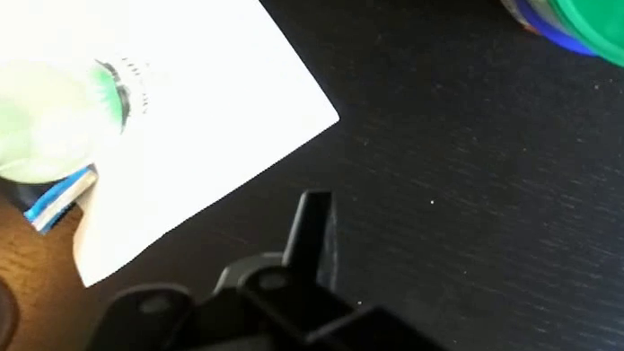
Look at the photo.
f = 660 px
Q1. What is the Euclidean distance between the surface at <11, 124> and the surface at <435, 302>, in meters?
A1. 0.232 meters

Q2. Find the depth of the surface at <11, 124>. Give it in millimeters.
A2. 224 millimeters

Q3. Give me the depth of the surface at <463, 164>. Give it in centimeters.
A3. 33.8 centimeters

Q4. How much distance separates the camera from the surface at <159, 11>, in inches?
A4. 13.0 inches

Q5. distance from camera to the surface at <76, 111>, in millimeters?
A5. 246 millimeters

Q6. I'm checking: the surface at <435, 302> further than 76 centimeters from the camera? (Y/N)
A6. N

